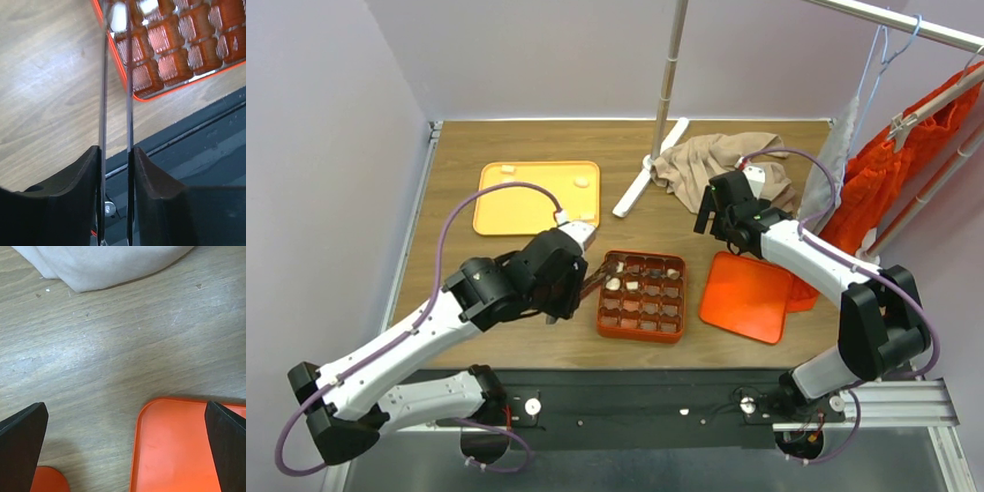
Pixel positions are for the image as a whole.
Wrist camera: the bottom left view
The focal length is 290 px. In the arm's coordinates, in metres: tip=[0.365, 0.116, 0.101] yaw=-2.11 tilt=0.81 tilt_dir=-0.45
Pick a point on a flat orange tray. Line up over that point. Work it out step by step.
Flat orange tray: pixel (192, 472)
Spot straight below the gripper: (138, 389)
Error right in the image ≈ 0.044 m
Error up in the image ≈ -0.070 m
Image right, in the arm's axes = (cos(yaw), sin(yaw)) = (cos(-2.11), sin(-2.11)) = (-0.513, -0.858)
Image up, in the arm's axes = (-sin(yaw), cos(yaw)) = (0.858, -0.513)
Move = error right * image right + error up * image up = 0.044 * (-0.513, -0.858) + (-0.070) * (0.858, -0.513) = (-0.083, -0.002) m
Target = tip + move = (0.365, 0.116) + (-0.083, -0.002) = (0.282, 0.114) m
Length of the move = sqrt((-0.083)^2 + (-0.002)^2) = 0.083 m
Lined up before moving (within 0.02 m)? 0.083 >= 0.02, so no
